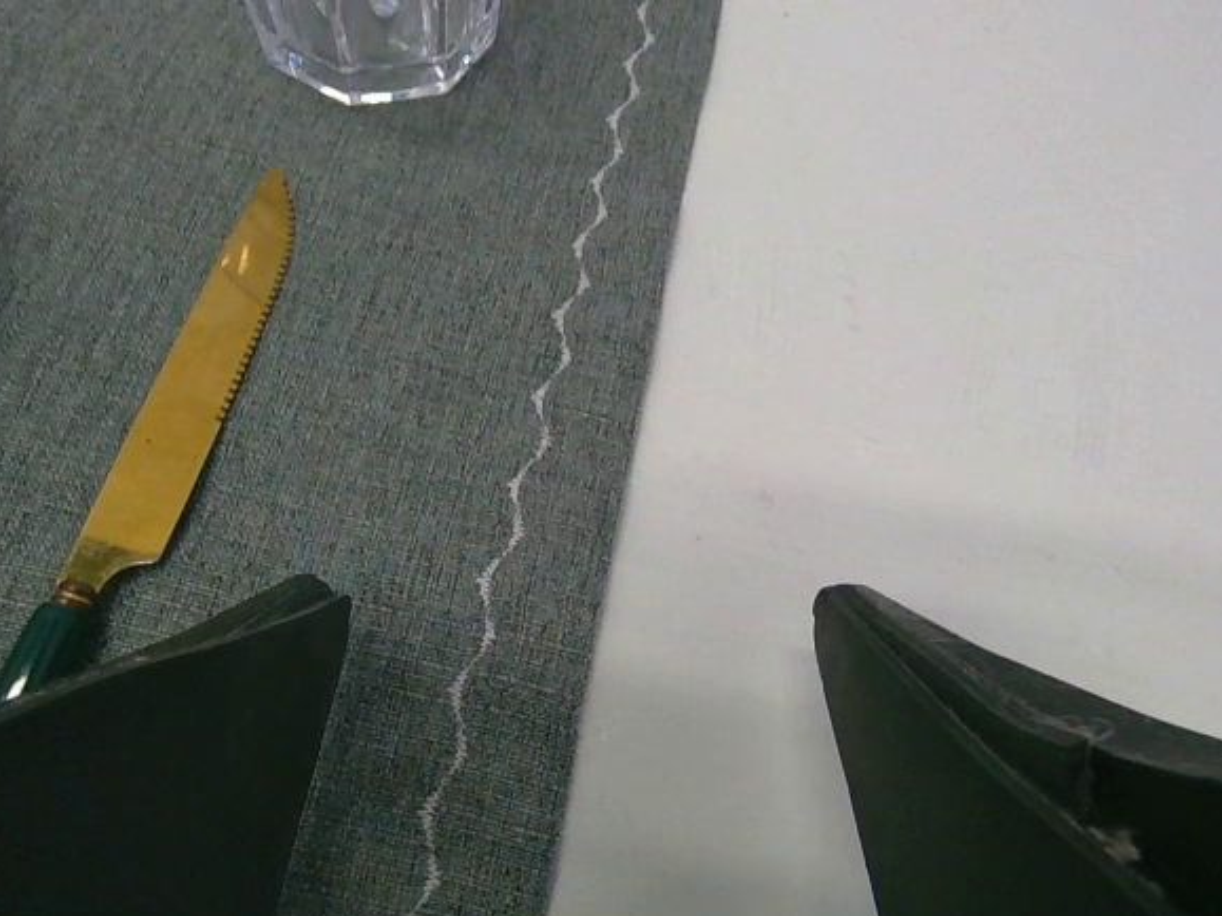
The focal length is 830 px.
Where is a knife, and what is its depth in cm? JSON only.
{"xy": [163, 454], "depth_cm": 17.1}
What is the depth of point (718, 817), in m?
0.16
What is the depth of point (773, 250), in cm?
21.2
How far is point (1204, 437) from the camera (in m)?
0.21
